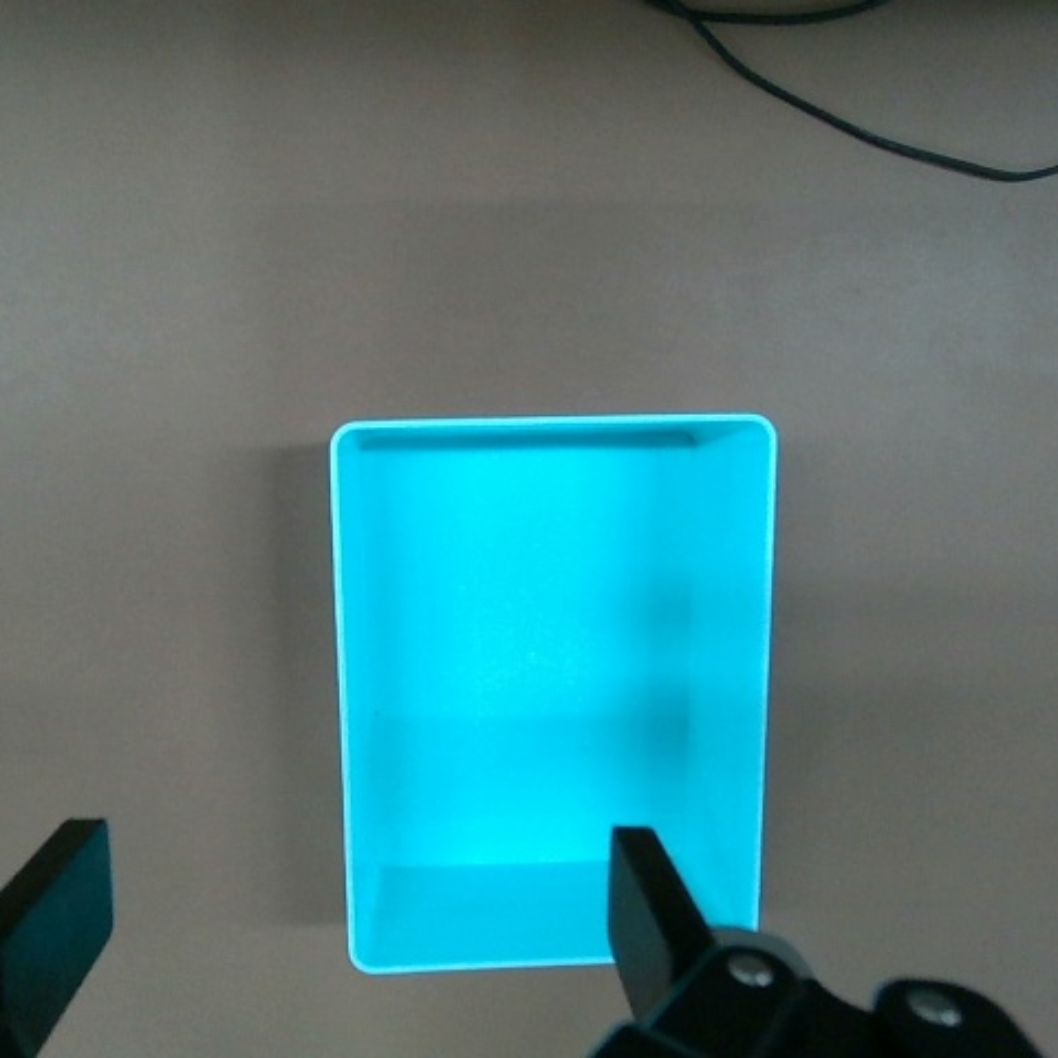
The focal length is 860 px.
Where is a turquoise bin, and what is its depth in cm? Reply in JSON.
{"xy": [554, 583], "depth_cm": 55.8}
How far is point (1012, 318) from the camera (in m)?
0.546
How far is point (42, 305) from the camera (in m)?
0.535
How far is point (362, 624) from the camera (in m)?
0.533
